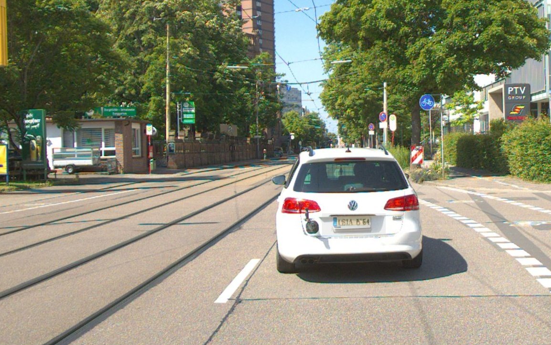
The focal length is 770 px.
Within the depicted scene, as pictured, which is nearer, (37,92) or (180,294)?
(180,294)

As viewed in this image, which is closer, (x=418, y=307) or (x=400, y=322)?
(x=400, y=322)

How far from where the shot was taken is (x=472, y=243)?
1125cm

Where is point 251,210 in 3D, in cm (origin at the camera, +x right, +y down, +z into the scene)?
(-58, 89, 1936)

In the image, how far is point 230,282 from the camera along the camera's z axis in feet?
29.2

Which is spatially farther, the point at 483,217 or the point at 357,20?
the point at 357,20

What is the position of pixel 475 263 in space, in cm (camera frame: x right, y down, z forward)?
(255, 110, 964)

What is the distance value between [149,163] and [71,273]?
51008 mm

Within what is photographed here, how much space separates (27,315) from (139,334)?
5.32 feet

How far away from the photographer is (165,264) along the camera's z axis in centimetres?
1058

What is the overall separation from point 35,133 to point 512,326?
109ft

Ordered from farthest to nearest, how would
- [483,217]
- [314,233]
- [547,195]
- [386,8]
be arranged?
[386,8]
[547,195]
[483,217]
[314,233]

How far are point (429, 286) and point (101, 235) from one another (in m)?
8.03

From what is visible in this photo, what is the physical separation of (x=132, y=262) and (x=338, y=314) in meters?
4.49

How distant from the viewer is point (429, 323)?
21.8 ft

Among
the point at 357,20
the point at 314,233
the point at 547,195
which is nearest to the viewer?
the point at 314,233

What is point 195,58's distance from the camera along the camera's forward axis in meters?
73.2

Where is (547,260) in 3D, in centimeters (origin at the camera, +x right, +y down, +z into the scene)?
(348, 108, 960)

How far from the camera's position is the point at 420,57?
30097 mm

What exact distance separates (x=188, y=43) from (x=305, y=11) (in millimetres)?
48372

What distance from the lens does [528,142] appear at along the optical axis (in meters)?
26.3

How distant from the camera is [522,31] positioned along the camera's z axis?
31493 mm

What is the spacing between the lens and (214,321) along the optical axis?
7.09 meters
